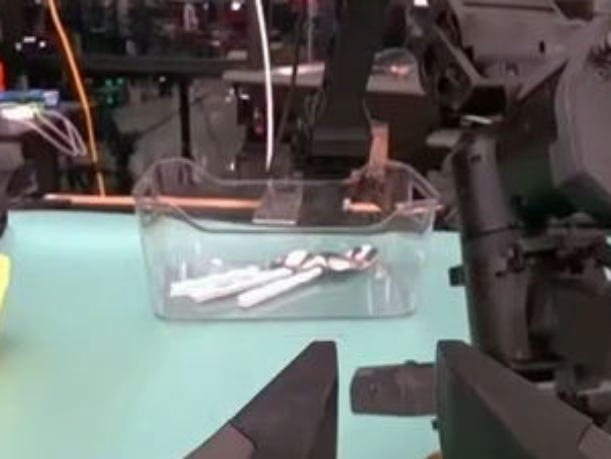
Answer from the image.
### is the surface at (295, 279) further away than 700 millimetres from cam
no

### What's the length of the vector from the surface at (208, 116) to the surface at (9, 175)?
1202 millimetres

### distance camera the surface at (451, 41)
325 millimetres

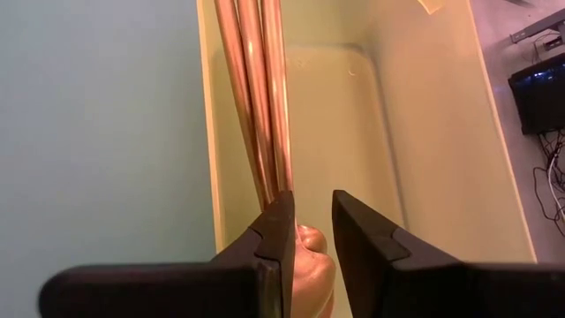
### is the surface at (543, 39) further away than 4000 millimetres from cam
no

### What's the length of the vector from the surface at (139, 193) to the surface at (86, 174)?
24 millimetres

### distance camera the surface at (333, 184)
181 millimetres

